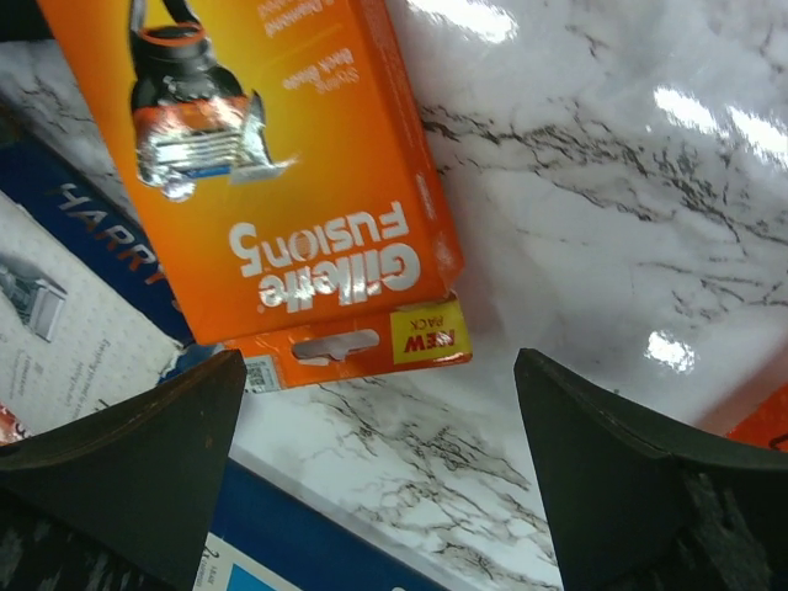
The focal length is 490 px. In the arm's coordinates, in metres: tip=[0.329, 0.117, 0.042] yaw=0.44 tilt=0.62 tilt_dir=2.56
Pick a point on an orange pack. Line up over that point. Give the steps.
Orange pack: pixel (259, 122)
Going straight down, the gripper lands at: (391, 346)
Gap right in the picture ≈ -0.036 m
Gap up in the picture ≈ 0.070 m
Picture right, in the arm's axes = (cos(yaw), sin(yaw)) = (cos(0.44), sin(0.44)) = (0.905, 0.426)
Picture up, in the arm's axes = (-sin(yaw), cos(yaw)) = (-0.426, 0.905)
Move = gap right · picture right + gap up · picture up = -0.036 · (0.905, 0.426) + 0.070 · (-0.426, 0.905) = (-0.062, 0.048) m
New position = tip + move = (0.329, 0.117) + (-0.062, 0.048) = (0.267, 0.165) m
Length of the move = √((-0.062)² + 0.048²) = 0.078 m
Lined up already (within 0.02 m)? 0.078 ≥ 0.02, so no
